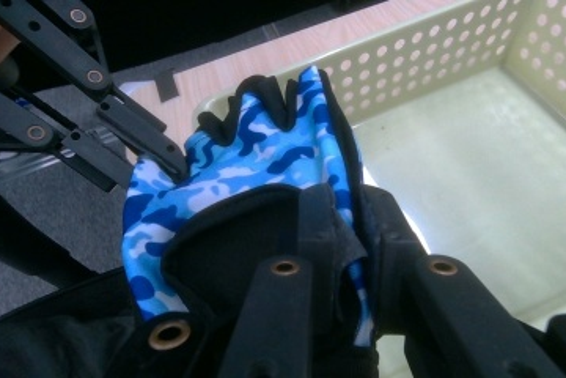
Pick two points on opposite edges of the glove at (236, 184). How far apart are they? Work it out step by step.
Real size ≈ 7.1 cm
Edge pixels: (123, 244), (347, 127)
Size in the image = sqrt((347 - 123)^2 + (244 - 127)^2) = 253 px
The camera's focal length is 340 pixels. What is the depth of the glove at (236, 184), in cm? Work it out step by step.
Depth = focal length * real size / size in the image = 340 * 7.1 / 253 = 9.5 cm
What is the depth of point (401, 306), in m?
0.074
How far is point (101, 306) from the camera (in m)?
0.430
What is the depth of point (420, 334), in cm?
6.5
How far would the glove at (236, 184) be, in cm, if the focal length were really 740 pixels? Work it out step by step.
Depth = focal length * real size / size in the image = 740 * 7.1 / 253 = 20.8 cm
